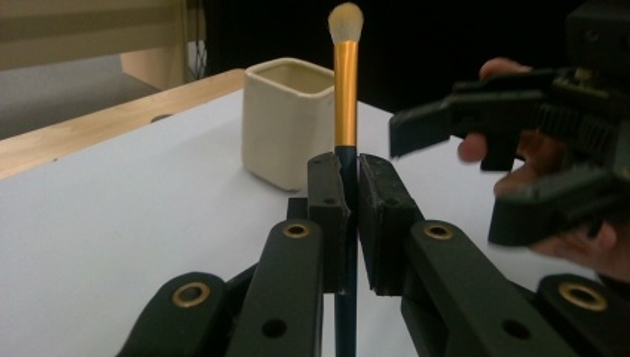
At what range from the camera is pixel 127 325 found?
8.03 inches

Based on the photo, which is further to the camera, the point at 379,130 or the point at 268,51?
the point at 268,51

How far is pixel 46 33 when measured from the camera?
1.23m

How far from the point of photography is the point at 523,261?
31.0 cm

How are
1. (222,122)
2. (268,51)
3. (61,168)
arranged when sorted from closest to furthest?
(61,168)
(222,122)
(268,51)

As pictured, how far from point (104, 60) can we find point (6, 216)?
2.46 m

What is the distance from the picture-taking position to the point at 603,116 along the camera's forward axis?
0.517 ft

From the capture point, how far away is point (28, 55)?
1.22m

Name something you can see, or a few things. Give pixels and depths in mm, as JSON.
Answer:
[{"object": "brush", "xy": [343, 89], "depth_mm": 104}]

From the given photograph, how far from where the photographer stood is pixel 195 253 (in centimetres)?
25.6

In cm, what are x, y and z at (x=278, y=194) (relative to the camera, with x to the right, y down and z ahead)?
(-3.7, 1.6, 32.9)

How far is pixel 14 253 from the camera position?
0.23 m

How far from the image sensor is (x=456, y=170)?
1.388 ft

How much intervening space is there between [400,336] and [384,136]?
298 mm

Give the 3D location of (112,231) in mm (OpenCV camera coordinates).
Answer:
(-164, 43, 259)

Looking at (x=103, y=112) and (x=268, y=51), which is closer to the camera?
(x=103, y=112)

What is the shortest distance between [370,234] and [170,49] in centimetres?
202.8

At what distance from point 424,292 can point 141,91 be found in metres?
2.24
